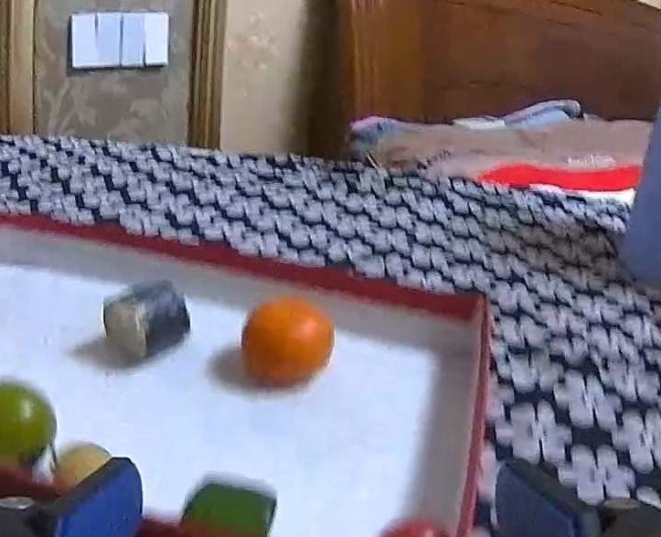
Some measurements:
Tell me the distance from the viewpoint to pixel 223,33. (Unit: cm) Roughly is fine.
~119 cm
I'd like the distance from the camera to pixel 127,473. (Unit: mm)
~120 mm
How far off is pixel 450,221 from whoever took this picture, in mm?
~584 mm
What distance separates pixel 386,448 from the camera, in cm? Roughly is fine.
~29 cm
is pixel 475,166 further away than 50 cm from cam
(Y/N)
Y
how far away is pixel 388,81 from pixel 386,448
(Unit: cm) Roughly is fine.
~116 cm
